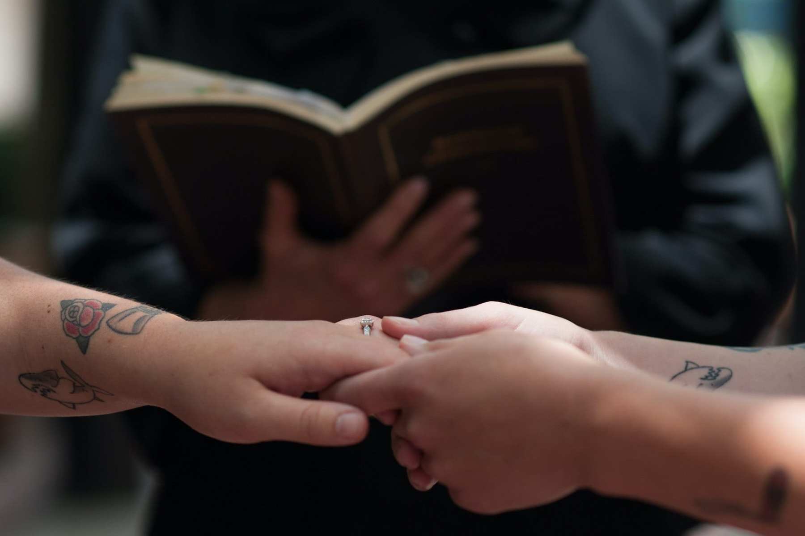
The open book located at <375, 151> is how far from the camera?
That's 73.1 centimeters.
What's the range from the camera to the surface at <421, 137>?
It's about 74.0 centimeters away.
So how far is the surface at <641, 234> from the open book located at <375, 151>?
Around 19.7 centimeters, point to point.
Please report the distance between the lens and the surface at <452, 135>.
Somewhere near 74.2 centimeters.
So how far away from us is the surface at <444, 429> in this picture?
Somewhere near 57.1 centimeters.
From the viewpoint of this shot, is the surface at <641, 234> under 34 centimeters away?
nope
